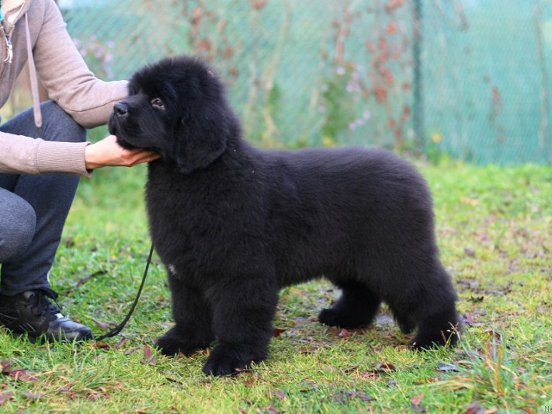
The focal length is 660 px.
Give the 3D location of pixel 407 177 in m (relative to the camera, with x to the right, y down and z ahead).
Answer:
(0.59, -0.13, 2.95)

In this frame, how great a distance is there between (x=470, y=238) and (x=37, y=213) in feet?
10.1

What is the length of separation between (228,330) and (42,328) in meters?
0.92

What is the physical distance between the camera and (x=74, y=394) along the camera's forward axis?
235 centimetres

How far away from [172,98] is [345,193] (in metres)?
0.84

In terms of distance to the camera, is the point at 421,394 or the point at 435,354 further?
the point at 435,354

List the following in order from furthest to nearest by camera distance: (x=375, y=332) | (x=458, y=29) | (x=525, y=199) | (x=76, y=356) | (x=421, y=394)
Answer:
1. (x=458, y=29)
2. (x=525, y=199)
3. (x=375, y=332)
4. (x=76, y=356)
5. (x=421, y=394)

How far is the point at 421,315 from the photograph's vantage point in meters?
2.88

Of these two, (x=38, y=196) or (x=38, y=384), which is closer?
(x=38, y=384)

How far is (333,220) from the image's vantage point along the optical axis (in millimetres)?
2850

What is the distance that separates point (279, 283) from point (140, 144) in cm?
84

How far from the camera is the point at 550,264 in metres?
4.14

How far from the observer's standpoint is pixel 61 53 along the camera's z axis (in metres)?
3.15

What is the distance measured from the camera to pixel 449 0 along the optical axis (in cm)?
794

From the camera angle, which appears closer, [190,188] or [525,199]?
[190,188]

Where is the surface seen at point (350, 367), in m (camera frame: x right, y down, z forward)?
(0.30, 0.65, 2.66)

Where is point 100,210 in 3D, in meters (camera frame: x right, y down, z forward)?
(-1.55, 0.03, 5.85)

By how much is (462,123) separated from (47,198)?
617cm

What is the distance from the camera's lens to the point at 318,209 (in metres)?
2.84

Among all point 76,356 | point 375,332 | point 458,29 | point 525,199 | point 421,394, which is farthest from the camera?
point 458,29

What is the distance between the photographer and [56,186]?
9.83ft

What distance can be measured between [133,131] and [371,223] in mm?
1083

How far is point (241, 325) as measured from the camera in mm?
2641
